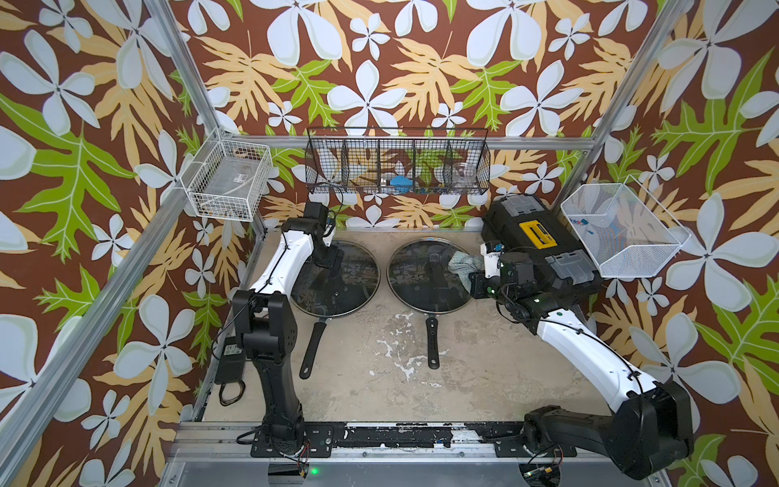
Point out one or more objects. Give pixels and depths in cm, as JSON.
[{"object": "black base rail", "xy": [303, 441], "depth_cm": 69.6}, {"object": "black wire basket", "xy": [379, 160], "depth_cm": 99.7}, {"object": "blue object in basket", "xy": [402, 183], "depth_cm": 96.2}]
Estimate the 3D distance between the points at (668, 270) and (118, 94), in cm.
126.5
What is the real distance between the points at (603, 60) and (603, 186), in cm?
35.5
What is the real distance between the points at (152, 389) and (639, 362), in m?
1.214
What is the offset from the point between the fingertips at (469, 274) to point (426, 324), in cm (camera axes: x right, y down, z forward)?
-11.6, 15.1, 4.0
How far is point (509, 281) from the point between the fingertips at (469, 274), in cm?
20.4
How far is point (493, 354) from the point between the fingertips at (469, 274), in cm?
27.4
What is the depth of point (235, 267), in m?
1.079
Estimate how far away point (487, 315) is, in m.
0.986
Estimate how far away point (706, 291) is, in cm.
61.9
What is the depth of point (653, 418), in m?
0.398
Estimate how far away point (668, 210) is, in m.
0.704
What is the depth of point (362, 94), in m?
0.853
